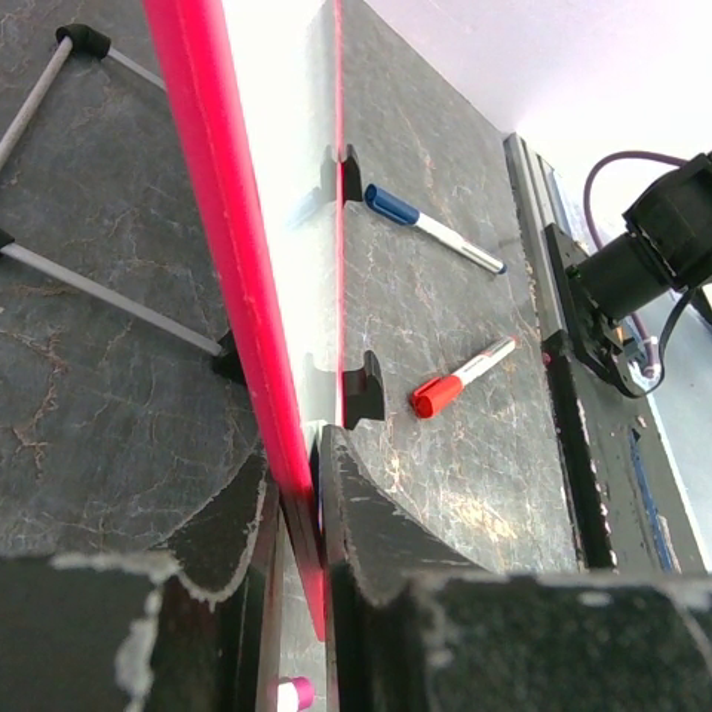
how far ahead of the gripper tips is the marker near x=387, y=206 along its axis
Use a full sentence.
Along the tool axis, the marker near x=387, y=206 sits beyond the tool tip by 25.5 centimetres.
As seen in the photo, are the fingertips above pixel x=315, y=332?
No.
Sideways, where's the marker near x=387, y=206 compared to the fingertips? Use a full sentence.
Lining my fingers up with the marker near x=387, y=206 takes a sideways move of 5.1 centimetres right.
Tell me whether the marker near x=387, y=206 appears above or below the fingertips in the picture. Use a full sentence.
The marker near x=387, y=206 appears above the fingertips in the picture.
